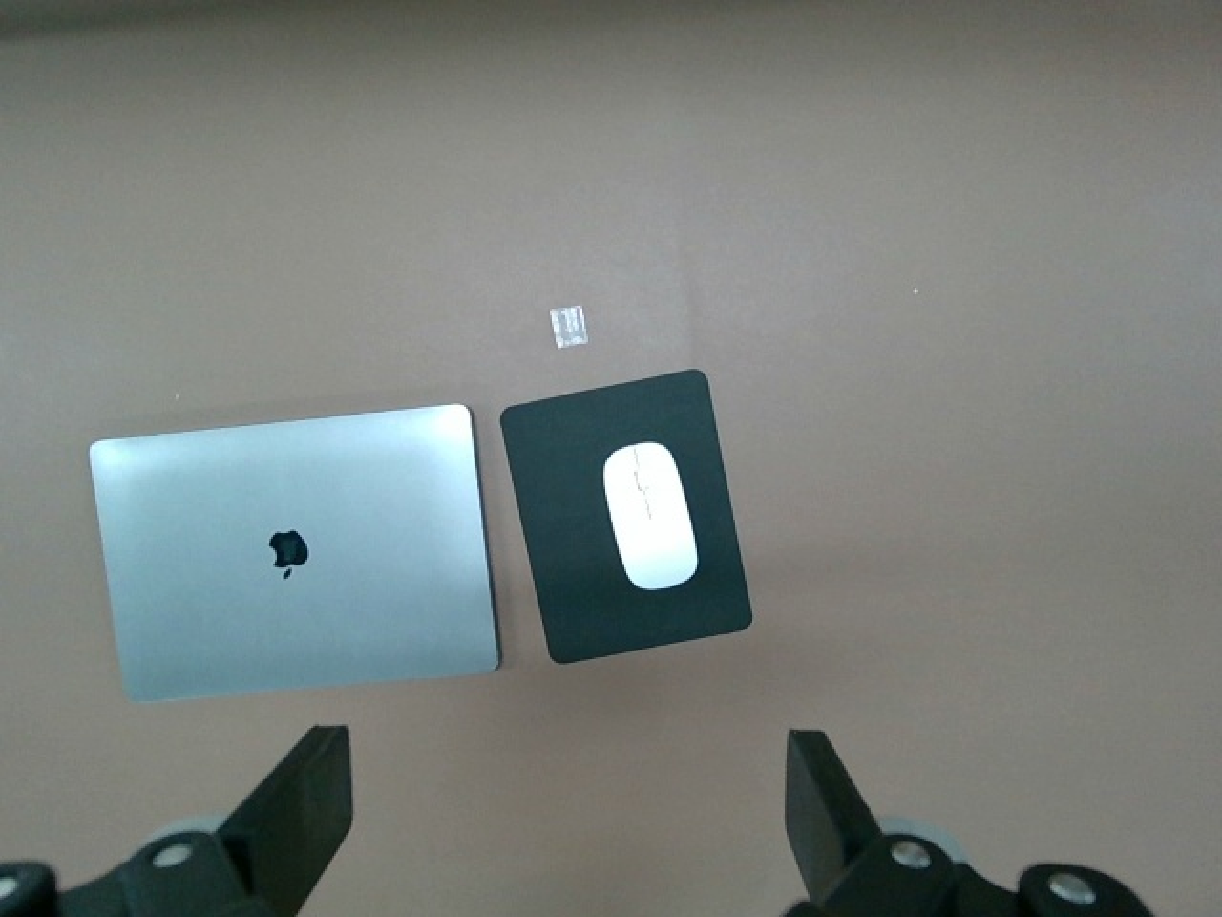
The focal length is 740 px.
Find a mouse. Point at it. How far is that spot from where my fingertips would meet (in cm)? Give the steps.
Where the fingertips would meet: at (570, 746), depth ≈ 16.4 cm
Mouse: at (650, 516), depth ≈ 57.7 cm
Forward = object depth − fingertip depth = 57.7 − 16.4 = 41.3 cm
Right of the fingertips ≈ 3.6 cm
Down from the fingertips ≈ -2.3 cm
Total distance = √(forward² + right² + down²) = √(41.3² + 3.6² + (-2.3)²) = 41.5 cm
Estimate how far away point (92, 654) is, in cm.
59.9
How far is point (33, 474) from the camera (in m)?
0.590
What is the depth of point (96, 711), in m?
0.603
